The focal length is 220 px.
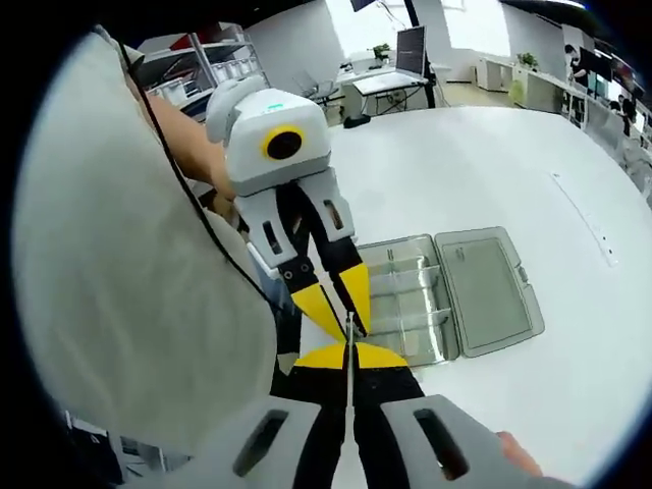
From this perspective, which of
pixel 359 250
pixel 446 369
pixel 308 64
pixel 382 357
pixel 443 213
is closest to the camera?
pixel 382 357

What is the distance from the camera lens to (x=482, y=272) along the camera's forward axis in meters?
0.239

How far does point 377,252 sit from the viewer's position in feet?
0.960

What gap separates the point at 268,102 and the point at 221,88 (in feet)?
0.160

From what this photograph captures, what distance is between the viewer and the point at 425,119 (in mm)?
590

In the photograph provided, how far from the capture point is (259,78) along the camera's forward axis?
0.114 m

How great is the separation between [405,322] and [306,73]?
4.249 m

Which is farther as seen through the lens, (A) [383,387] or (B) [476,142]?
(B) [476,142]

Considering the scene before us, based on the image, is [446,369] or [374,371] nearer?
[374,371]

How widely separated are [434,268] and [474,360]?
126mm

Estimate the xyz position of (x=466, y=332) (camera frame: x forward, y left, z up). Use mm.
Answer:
(201, -139, -96)

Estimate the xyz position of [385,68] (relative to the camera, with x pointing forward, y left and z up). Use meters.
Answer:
(1.751, -0.480, 2.006)

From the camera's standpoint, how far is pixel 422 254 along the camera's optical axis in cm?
29.1

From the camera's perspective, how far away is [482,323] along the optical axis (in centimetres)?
20.2

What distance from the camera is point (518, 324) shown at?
0.183 m

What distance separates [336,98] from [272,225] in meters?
3.951

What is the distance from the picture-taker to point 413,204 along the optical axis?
370 mm
